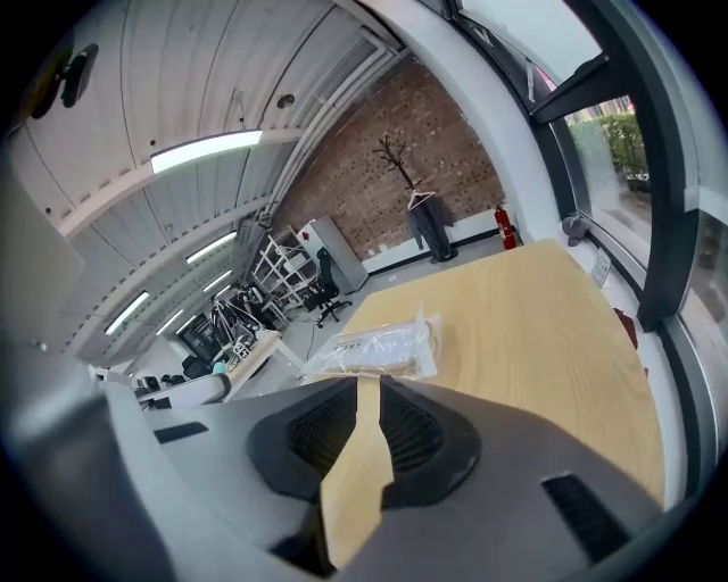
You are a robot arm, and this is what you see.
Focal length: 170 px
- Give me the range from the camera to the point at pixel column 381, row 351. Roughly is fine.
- Approx. 30 cm.
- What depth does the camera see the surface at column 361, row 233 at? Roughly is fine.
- Approx. 307 cm.
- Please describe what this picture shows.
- A gripper is positioned at a light wooden table in a workshop-like room with a brick wall, large windows and various pieces of equipment in the background.
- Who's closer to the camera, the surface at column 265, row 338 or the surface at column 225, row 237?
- The surface at column 265, row 338.
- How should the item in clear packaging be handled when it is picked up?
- It should be gripped gently yet securely, as the loose plastic may slip or crumple.
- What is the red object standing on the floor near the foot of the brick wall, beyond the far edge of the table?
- It is a fire extinguisher.
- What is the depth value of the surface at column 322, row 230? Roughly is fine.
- Approx. 290 cm.
